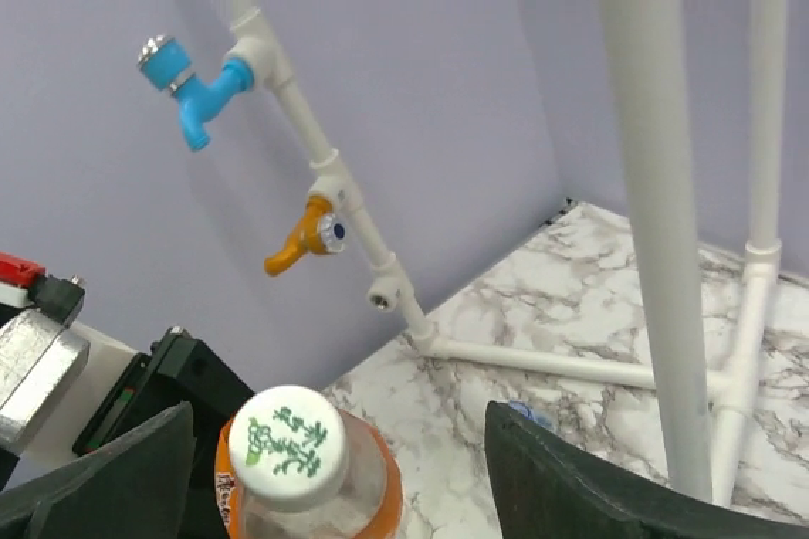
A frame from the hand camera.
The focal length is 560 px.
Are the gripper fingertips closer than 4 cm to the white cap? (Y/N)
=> Y
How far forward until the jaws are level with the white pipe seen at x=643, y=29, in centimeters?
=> approximately 11.1 cm
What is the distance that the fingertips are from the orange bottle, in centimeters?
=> approximately 2.2 cm
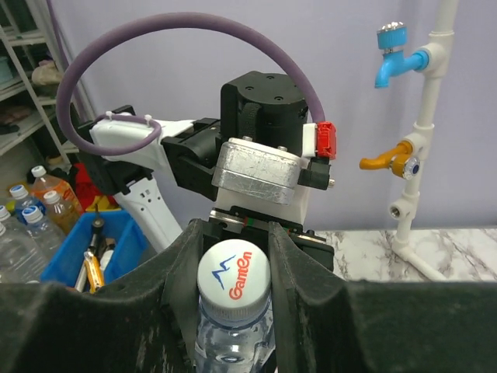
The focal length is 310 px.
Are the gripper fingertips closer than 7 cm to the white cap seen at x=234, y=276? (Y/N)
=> Y
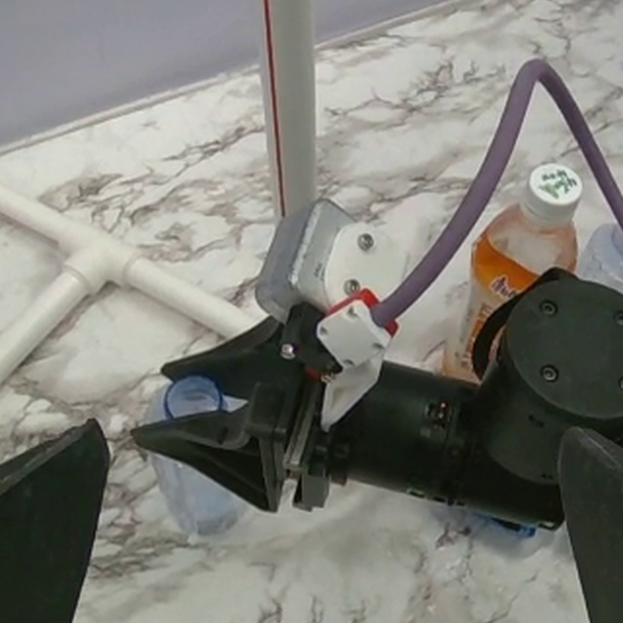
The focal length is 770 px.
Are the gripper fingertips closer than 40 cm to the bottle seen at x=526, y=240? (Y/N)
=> Y
